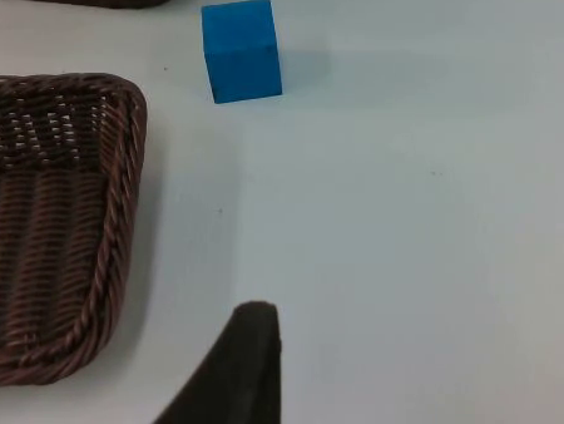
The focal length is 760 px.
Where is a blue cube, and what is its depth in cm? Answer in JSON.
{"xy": [241, 48], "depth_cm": 50.1}
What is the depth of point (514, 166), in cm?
48.7
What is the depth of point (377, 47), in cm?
56.6
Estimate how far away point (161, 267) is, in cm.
45.2
